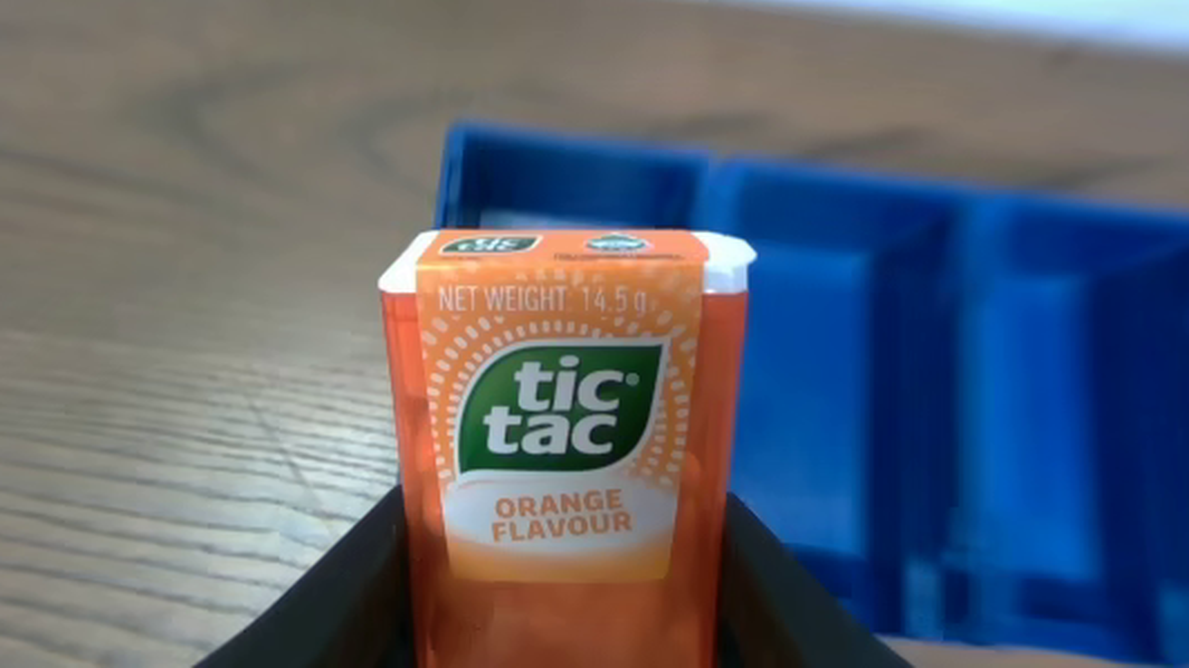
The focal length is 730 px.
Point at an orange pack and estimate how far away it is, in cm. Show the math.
Pixel: (568, 329)
Edge pixels: (401, 449), (729, 449)
Size in the image = 729 − 401 = 328 px
Real size ≈ 3.5 cm
Depth = focal length × real size / size in the image = 730 × 3.5 / 328 = 7.8 cm
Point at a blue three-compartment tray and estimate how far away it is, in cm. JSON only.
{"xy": [919, 465], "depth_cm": 28.9}
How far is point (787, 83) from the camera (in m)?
0.377
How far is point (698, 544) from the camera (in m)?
0.079
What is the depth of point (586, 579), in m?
0.079
